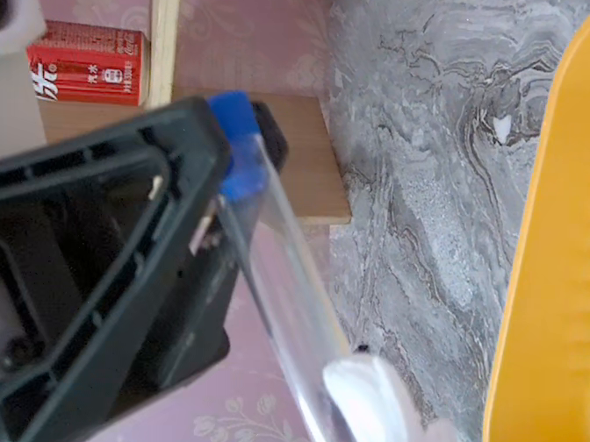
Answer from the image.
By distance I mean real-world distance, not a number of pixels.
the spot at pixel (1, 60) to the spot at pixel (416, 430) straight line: 0.17 m
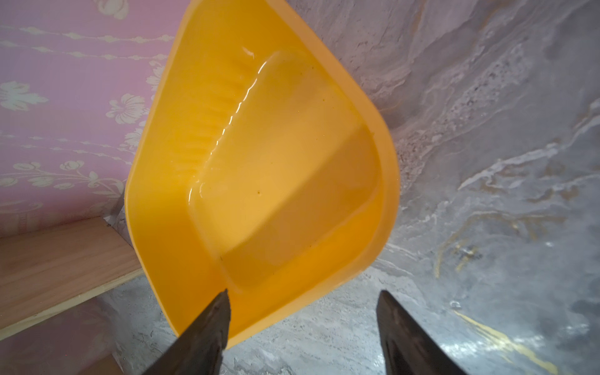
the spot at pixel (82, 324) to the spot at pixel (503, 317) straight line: 0.87 m
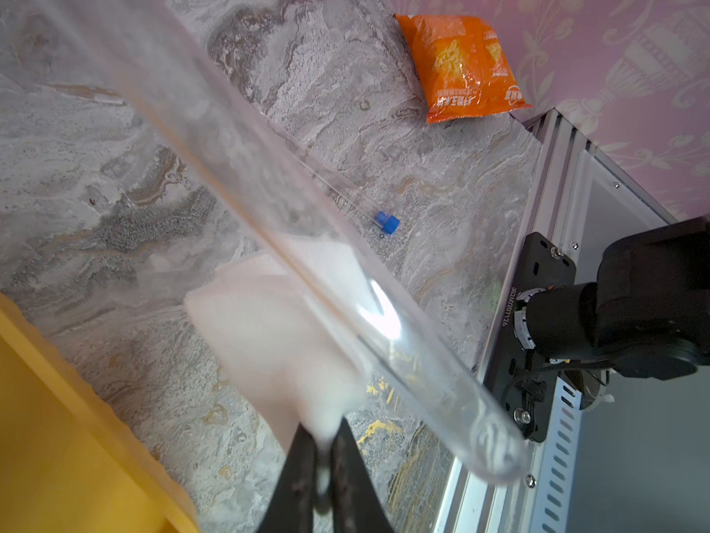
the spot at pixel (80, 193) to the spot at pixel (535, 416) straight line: 0.42 m
